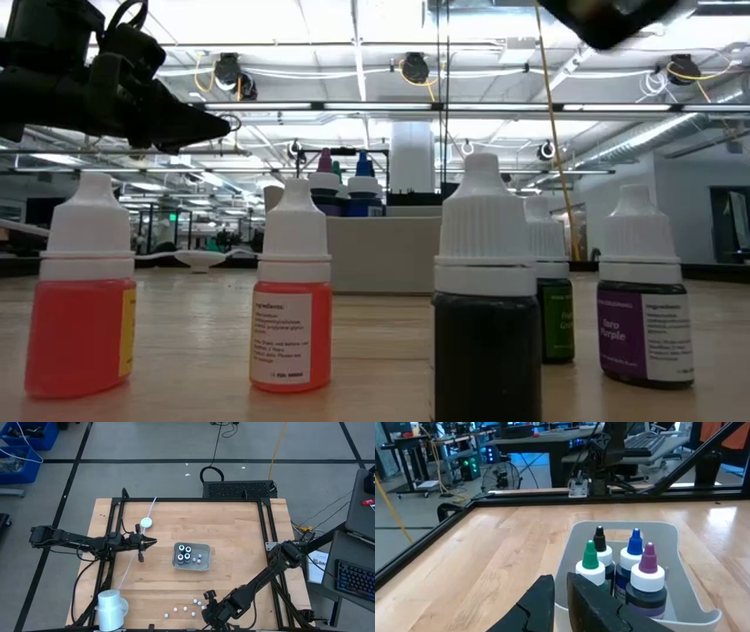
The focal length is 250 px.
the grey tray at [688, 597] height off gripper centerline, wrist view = down 94 mm
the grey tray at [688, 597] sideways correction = right 150 mm
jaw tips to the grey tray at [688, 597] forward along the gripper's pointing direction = 127 mm
